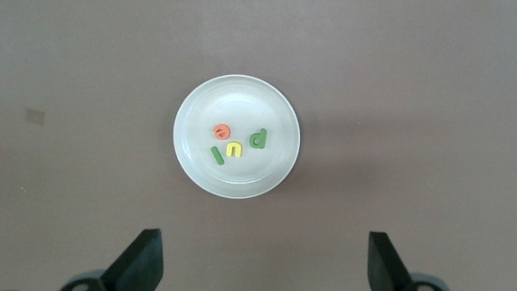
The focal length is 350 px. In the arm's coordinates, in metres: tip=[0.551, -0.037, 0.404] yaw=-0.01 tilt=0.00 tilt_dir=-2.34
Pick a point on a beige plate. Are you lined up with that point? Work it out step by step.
Beige plate: at (237, 178)
Where the gripper would land: (282, 119)
Error right in the picture ≈ -0.076 m
Error up in the picture ≈ -0.095 m
Picture right, in the arm's axes = (cos(yaw), sin(yaw)) = (cos(-0.01), sin(-0.01)) = (1.000, -0.010)
Picture up, in the arm's axes = (-sin(yaw), cos(yaw)) = (0.010, 1.000)
Move = error right × picture right + error up × picture up = -0.076 × (1.000, -0.010) + (-0.095) × (0.010, 1.000) = (-0.077, -0.094) m
Goal = tip + move = (0.551, -0.037) + (-0.077, -0.094) = (0.474, -0.131) m
Distance to move = √((-0.077)² + (-0.094)²) = 0.122 m
Lined up (within 0.02 m)? 0.122 ≥ 0.02, so no
